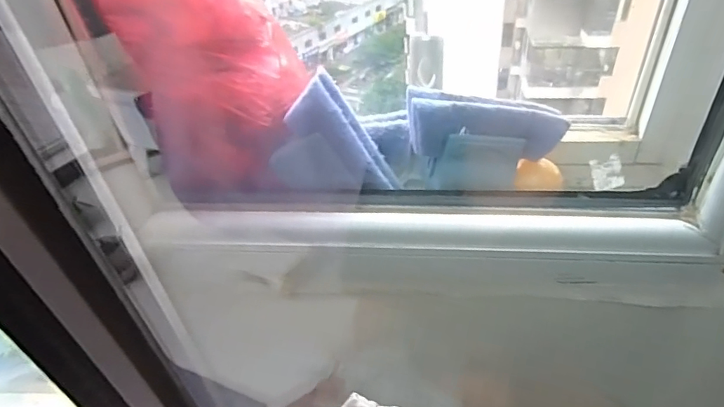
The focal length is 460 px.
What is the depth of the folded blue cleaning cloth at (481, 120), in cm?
34.3
